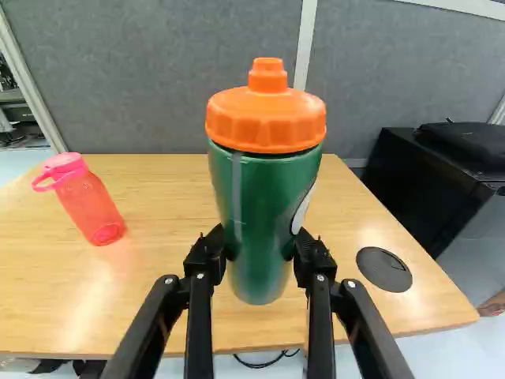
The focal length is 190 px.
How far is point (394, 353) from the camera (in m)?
0.08
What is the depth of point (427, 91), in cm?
65.4
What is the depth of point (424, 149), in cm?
54.5
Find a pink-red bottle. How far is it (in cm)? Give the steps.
Location: (89, 204)
Endpoints: (68, 214), (100, 181)
Apparent size = sqrt((100 - 68)^2 + (214 - 181)^2) = 46 px
Physical size ≈ 7.1 cm
Depth = focal length * physical size / apparent size = 190 * 7.1 / 46 = 29.3 cm
